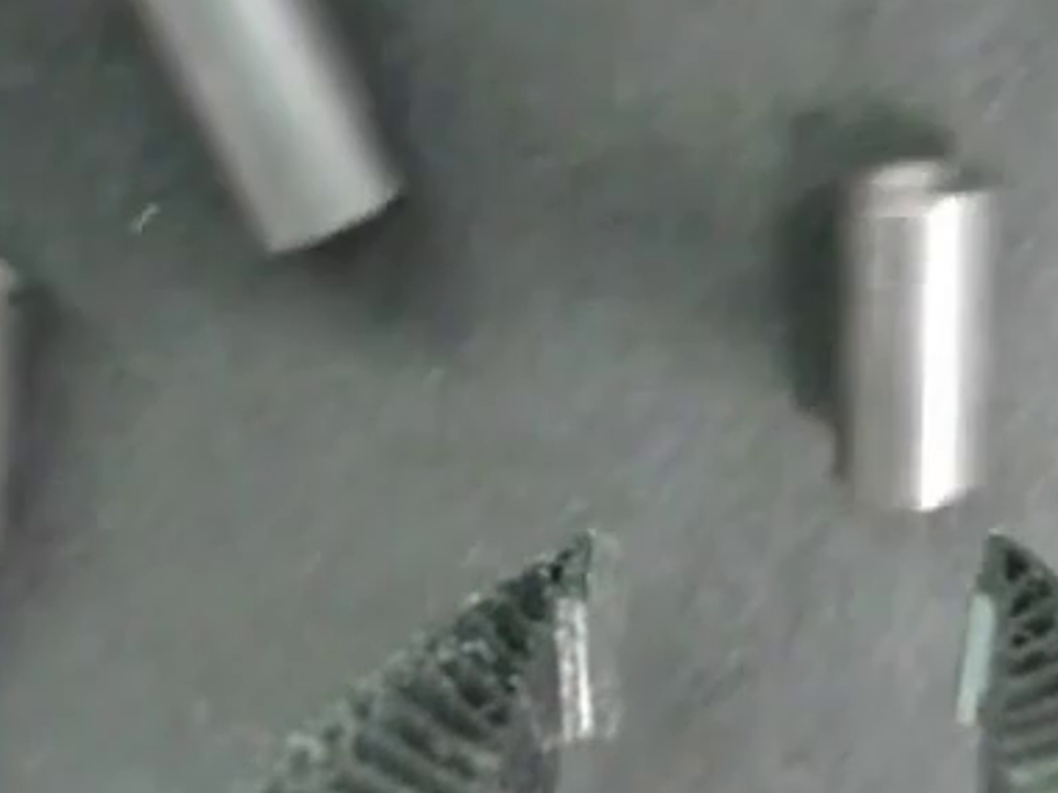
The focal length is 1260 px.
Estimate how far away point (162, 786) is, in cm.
17.4
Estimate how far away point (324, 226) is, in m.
0.131
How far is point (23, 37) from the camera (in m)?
0.140
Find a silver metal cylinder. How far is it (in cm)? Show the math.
Position in the image: (917, 338)
Edges: (911, 511), (921, 160)
Apparent span = sqrt((921 - 911)^2 + (511 - 160)^2) = 351 px
Physical span ≈ 3.9 cm
Depth = focal length * physical span / apparent span = 1260 * 3.9 / 351 = 14.0 cm
